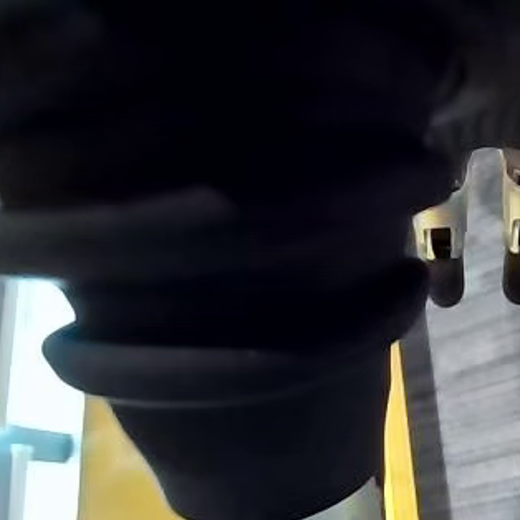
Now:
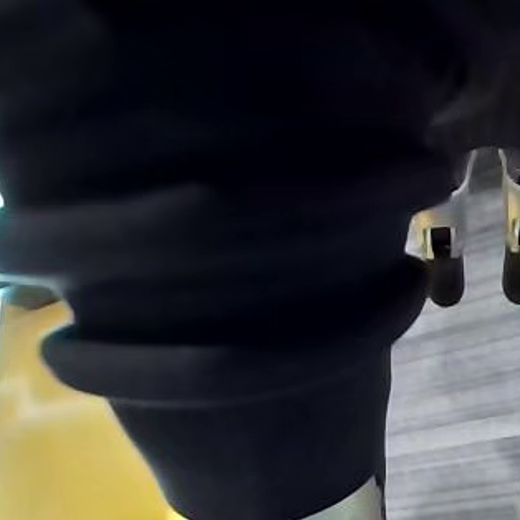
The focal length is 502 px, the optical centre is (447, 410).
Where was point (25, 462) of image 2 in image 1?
[122, 512]
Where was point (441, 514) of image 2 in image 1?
out of view
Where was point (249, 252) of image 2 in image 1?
on the gripper
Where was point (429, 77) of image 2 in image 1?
on the gripper
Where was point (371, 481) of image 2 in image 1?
on the gripper
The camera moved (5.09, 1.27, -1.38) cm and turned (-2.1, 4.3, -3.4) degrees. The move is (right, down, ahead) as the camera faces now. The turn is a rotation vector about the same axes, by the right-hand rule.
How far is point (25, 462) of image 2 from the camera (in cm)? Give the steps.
Same point in image 1: (122, 512)
Lens distortion: small
Without the rotation = (122, 512) rotated by (2.1, -4.3, 3.4) degrees = (63, 477)
Disparity in x = 63 - 25 = 38 px
Pixels from centre = 63 - 447 = -384 px
Depth = (focal length * move right - pixels from centre * move ahead) / disparity = (502 * 5.09 - (-384) * (-1.38)) / 38 = (2555.18 - 529.92) / 38 = 2025.26 / 38 = 53.3 cm
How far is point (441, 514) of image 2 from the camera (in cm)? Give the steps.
Same point in image 1: out of view, so can't triangulate
Depth by eye ≈ 61.4 cm
